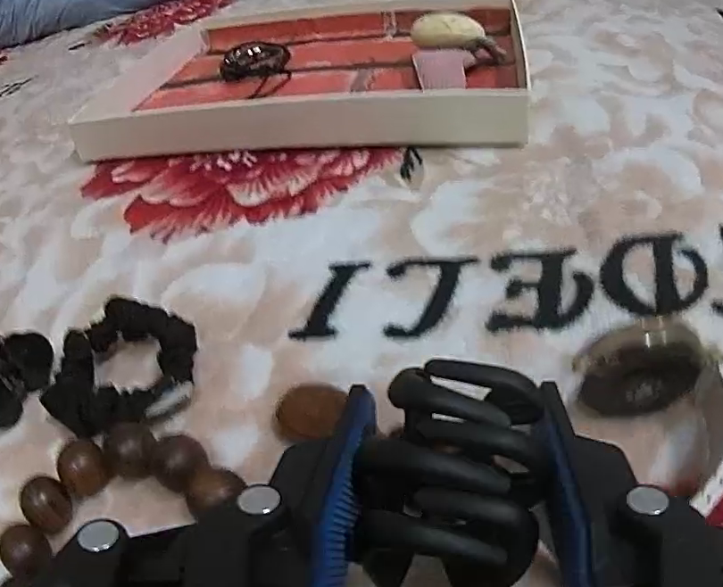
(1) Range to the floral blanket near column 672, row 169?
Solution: 10.0 in
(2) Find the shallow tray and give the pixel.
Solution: column 306, row 128
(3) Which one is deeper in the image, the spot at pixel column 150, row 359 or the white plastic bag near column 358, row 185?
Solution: not in frame
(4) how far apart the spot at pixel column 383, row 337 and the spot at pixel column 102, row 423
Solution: 4.3 in
